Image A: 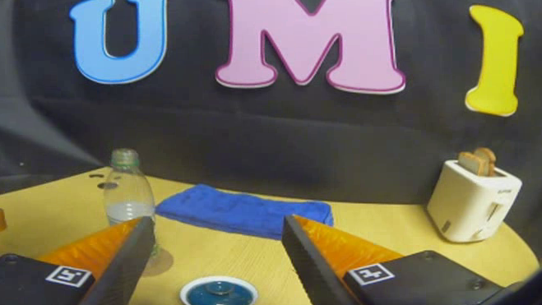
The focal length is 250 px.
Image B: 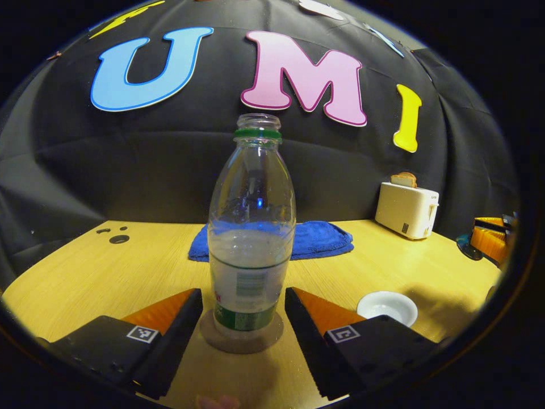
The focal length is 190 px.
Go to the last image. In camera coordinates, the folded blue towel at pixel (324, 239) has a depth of 15 inches.
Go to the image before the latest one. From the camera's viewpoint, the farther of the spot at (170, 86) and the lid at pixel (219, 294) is the spot at (170, 86).
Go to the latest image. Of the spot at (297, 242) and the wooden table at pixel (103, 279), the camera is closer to the wooden table at pixel (103, 279).
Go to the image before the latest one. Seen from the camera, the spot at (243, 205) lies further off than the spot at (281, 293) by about 10 inches.
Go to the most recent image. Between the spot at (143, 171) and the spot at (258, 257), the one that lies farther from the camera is the spot at (143, 171).
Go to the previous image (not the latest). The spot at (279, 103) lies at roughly 19 inches from the camera.
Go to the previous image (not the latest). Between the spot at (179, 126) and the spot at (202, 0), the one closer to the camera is the spot at (202, 0).
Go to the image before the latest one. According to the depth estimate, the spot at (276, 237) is 17 inches from the camera.
